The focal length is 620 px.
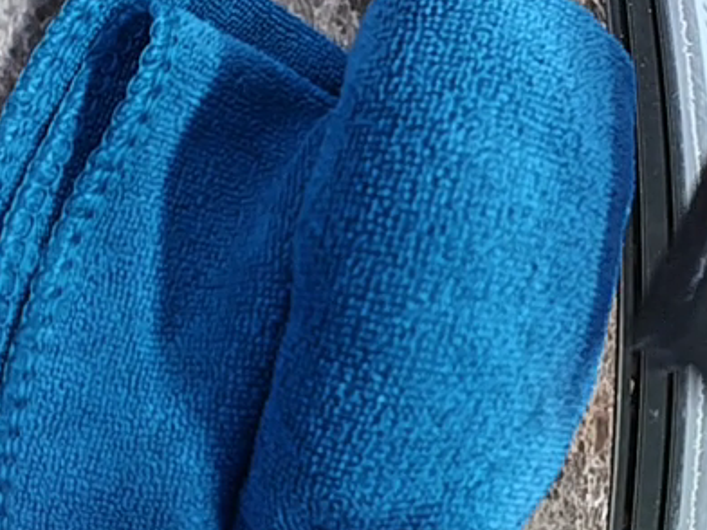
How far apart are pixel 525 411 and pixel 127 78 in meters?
0.081

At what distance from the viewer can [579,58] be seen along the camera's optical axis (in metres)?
0.088

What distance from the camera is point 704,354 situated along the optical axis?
7.8 centimetres

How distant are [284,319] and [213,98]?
3.8 cm

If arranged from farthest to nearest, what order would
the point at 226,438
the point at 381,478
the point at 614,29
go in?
the point at 614,29 → the point at 226,438 → the point at 381,478

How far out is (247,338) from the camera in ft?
0.327

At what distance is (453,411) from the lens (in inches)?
3.05

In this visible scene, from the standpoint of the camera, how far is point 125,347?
92mm

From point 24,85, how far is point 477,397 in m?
0.081

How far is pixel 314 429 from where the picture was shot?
79mm

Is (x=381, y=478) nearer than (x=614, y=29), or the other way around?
(x=381, y=478)

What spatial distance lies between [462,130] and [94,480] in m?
0.075

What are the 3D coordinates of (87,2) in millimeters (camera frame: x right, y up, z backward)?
(-44, 42, -89)

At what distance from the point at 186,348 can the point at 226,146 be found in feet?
0.111

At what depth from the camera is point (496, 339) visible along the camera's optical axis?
3.15 inches

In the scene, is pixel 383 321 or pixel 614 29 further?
pixel 614 29

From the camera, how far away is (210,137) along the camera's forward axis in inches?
3.93

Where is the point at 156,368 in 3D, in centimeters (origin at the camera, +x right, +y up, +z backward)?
(-3.2, -1.7, -9.5)

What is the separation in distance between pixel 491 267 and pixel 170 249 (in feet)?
0.166

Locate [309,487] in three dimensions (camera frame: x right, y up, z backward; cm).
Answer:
(-0.6, -2.9, -7.8)

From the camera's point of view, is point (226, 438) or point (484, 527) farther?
point (226, 438)

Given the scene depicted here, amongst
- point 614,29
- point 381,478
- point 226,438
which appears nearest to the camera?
point 381,478

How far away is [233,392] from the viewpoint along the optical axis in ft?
0.324
